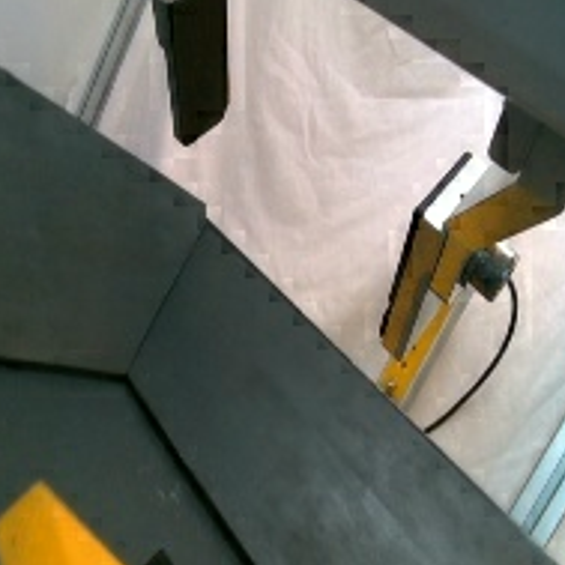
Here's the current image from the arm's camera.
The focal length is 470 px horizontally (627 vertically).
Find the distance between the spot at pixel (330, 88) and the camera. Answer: 72.8 cm.
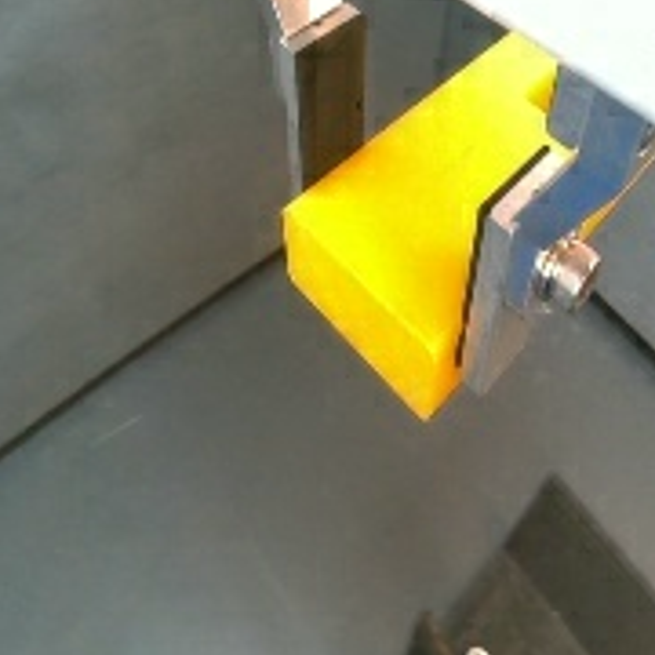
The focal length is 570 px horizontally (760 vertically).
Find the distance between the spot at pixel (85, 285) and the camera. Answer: 33.8 cm.
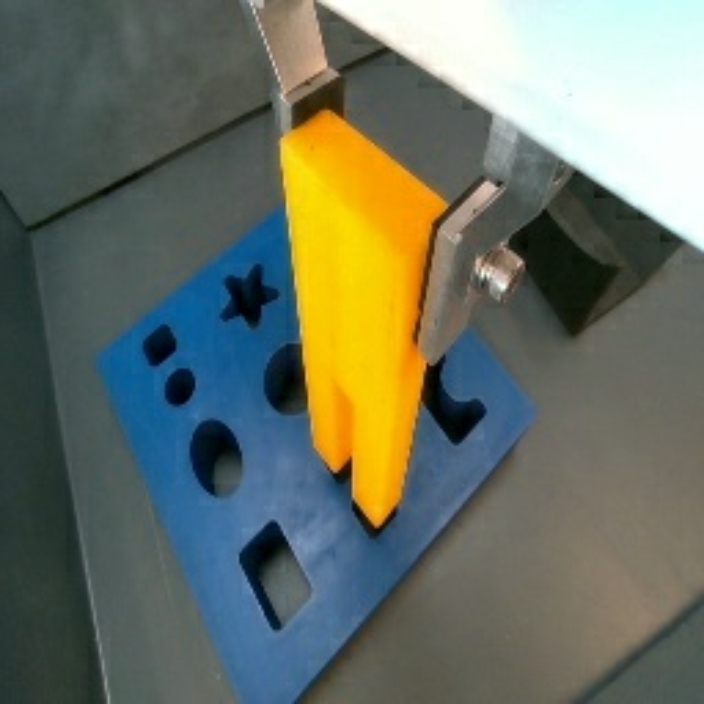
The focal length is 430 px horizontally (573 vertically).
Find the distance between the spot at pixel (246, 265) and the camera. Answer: 34.4 cm.
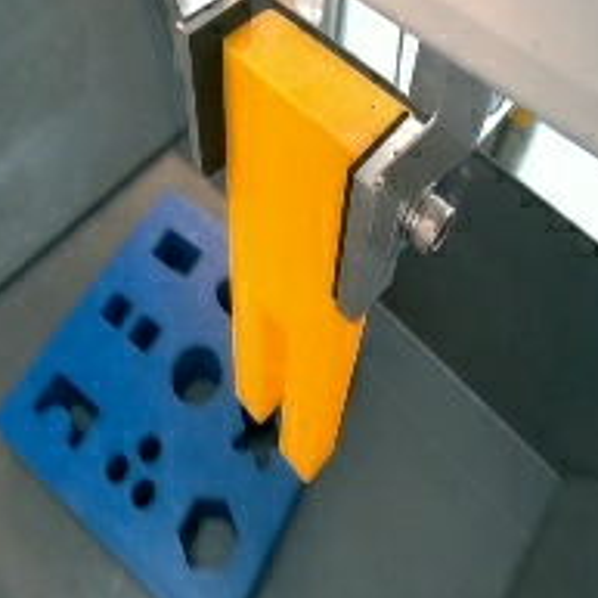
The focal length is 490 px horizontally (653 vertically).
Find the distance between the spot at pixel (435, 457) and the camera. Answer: 43.6 cm.
